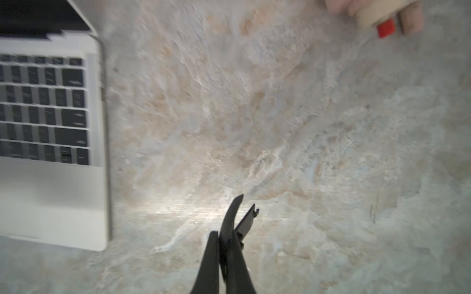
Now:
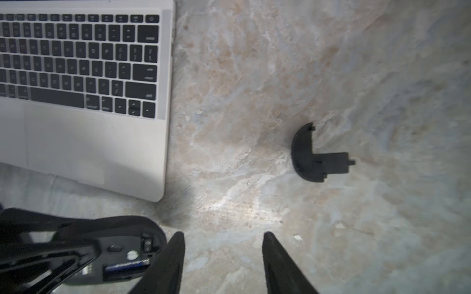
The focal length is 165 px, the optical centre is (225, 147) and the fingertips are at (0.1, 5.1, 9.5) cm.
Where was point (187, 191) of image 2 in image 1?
[135, 235]
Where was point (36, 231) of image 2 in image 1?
out of view
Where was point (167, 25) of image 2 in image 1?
[92, 70]
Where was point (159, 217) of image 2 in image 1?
[108, 263]
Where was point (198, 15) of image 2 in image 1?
[128, 57]
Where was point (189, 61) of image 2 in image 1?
[123, 104]
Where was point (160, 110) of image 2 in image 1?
[95, 156]
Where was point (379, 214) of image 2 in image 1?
[313, 240]
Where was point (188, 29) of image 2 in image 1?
[118, 71]
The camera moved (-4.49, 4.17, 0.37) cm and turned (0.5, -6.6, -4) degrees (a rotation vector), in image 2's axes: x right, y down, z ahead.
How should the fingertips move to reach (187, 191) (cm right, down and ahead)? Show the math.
In image 1: (135, 235)
Lens distortion: small
Corrected for the turn = (135, 235) rotated by (-0.5, 6.6, 4) degrees = (152, 226)
Shift in x = 152 − 187 = -35 px
Pixels from centre = 152 − 225 = -73 px
Depth = (focal length × move right − pixels from centre × move ahead) ÷ shift = (165 × (-4.49) − (-73) × 0.37) ÷ (-35) = (-740.85 − (-27.01)) ÷ (-35) = -713.84 ÷ (-35) = 20.4 cm
Right of the camera ≈ -4.7 cm
Down from the camera ≈ 5.2 cm
From the fingertips = (right, down, depth) − fingertips = (-4.7, 5.2, 20.4) − (0.1, 5.1, 9.5) = (-4.8, 0.1, 10.9) cm
Between the fingers? no
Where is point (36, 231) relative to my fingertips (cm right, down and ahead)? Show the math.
In image 1: out of view, so can't triangulate
Depth by eye ≈ 15.6 cm
Right of the camera ≈ -17.9 cm
Down from the camera ≈ 7.5 cm
From the fingertips = (right, down, depth) − fingertips = (-17.9, 7.5, 15.6) − (0.1, 5.1, 9.5) = (-18.0, 2.4, 6.1) cm
Between the fingers? no
